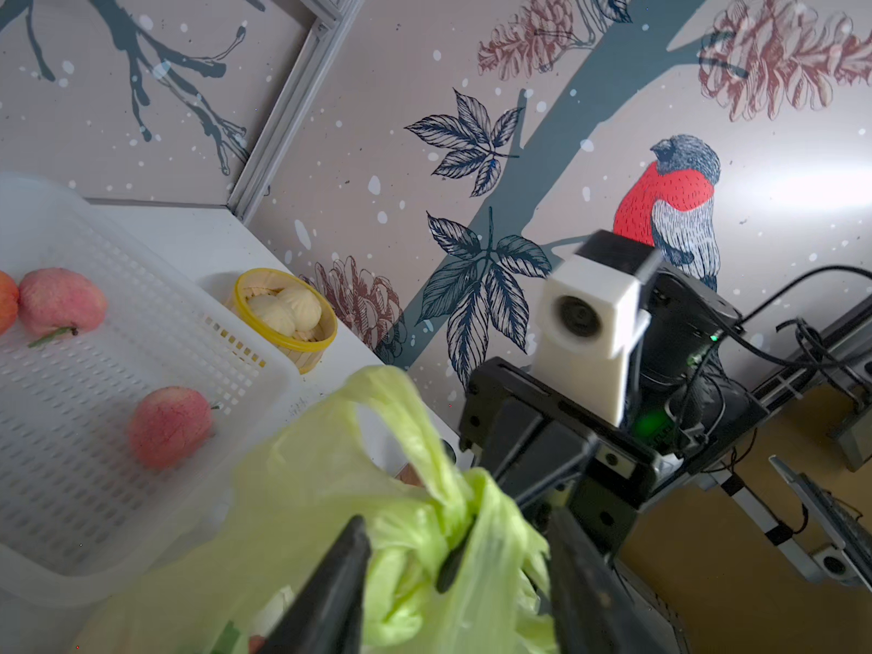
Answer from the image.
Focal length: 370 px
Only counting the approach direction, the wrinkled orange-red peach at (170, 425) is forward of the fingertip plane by 19.8 centimetres.
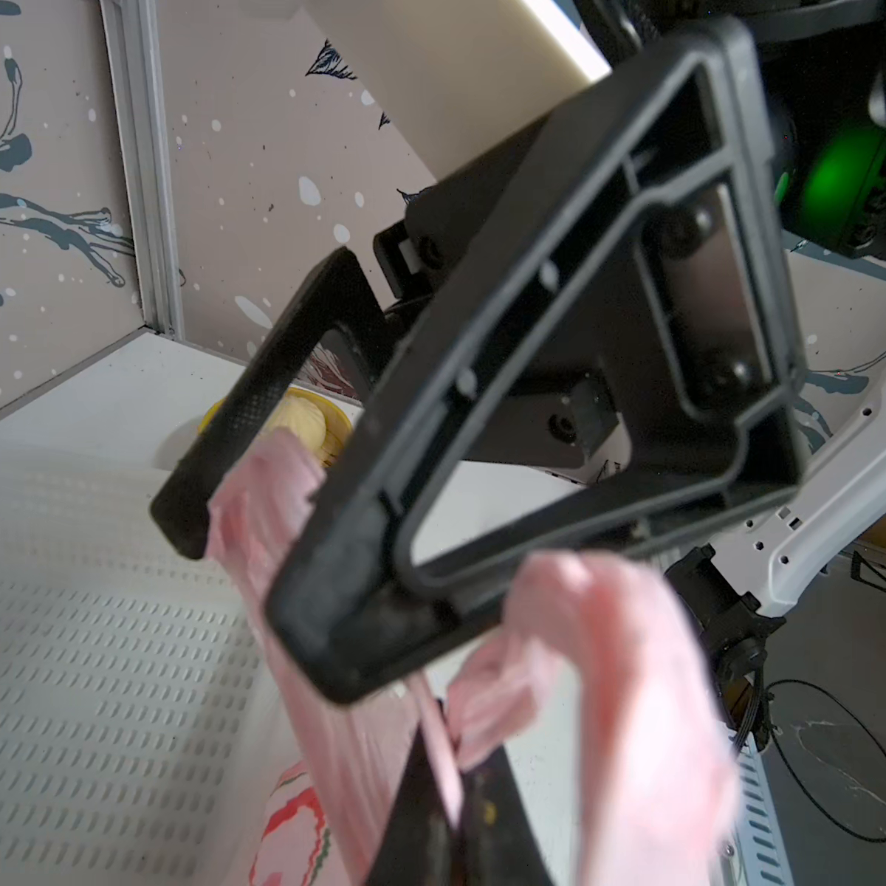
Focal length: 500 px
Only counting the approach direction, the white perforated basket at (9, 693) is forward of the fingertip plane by 17.6 centimetres.
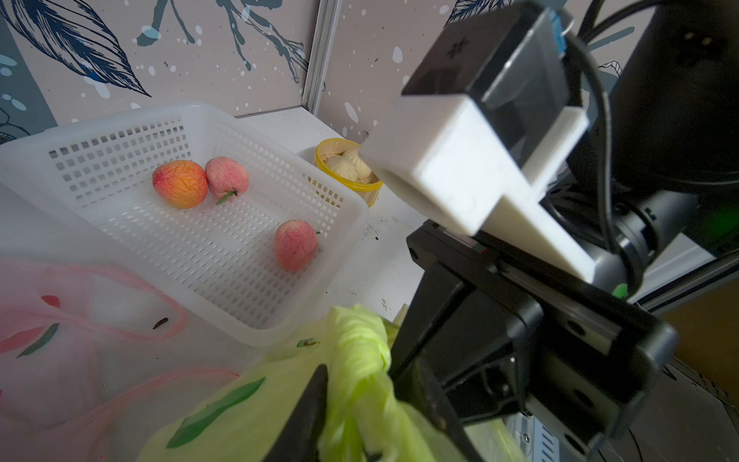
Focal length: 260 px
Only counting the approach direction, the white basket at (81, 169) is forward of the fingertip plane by 25.3 centimetres.
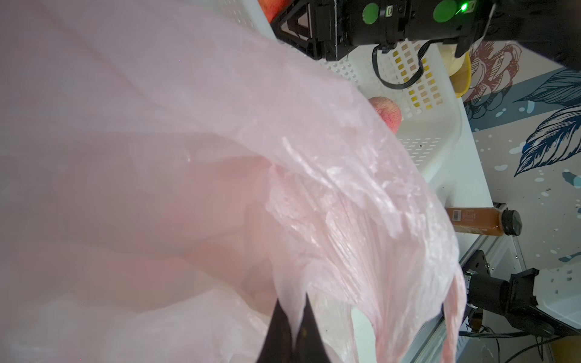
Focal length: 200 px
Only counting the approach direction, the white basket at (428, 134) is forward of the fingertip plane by 25.0 centimetres.
